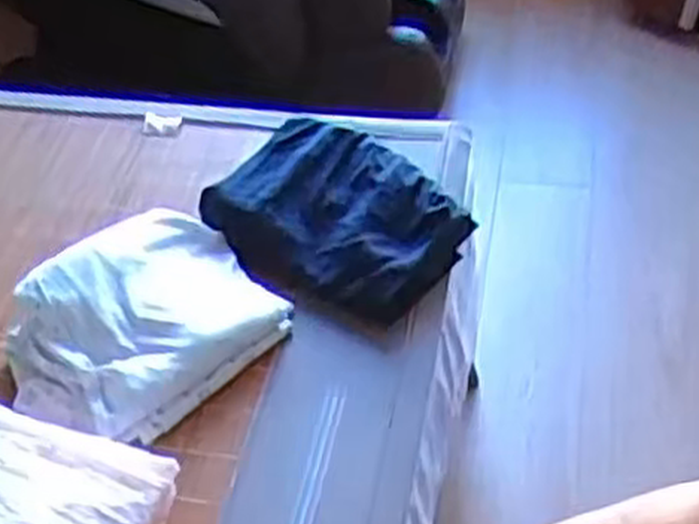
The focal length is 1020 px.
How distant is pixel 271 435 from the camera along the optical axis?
1057 millimetres

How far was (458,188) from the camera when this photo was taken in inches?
52.22

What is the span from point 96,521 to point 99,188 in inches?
24.08

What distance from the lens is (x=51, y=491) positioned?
92.1cm

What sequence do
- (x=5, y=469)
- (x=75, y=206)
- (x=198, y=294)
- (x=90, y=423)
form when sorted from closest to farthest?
(x=5, y=469) < (x=90, y=423) < (x=198, y=294) < (x=75, y=206)

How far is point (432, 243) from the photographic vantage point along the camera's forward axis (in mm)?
1240

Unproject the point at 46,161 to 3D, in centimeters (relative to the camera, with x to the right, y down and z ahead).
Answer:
(-42.4, -14.0, 142.9)

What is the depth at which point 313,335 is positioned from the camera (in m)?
1.166

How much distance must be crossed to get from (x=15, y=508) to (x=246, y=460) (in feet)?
0.766

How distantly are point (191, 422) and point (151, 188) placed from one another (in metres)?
0.446

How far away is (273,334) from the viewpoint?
1.137 m

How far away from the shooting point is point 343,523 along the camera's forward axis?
3.299 ft

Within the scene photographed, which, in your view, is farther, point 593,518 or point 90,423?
point 90,423

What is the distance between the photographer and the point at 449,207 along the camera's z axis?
128.2 cm

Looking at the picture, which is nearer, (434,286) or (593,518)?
(593,518)

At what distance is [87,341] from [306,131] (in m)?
0.428

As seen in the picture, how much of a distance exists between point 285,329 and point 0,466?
351 mm

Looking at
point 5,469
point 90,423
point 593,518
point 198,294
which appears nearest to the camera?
point 593,518

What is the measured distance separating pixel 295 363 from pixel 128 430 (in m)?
0.200

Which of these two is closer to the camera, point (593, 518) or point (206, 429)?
point (593, 518)

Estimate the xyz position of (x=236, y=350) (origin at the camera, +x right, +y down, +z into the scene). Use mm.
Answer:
(-123, 97, 1100)

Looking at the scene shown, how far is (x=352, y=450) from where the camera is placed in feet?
3.527

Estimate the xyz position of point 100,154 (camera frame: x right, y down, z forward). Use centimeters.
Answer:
(-35.3, -15.2, 144.9)
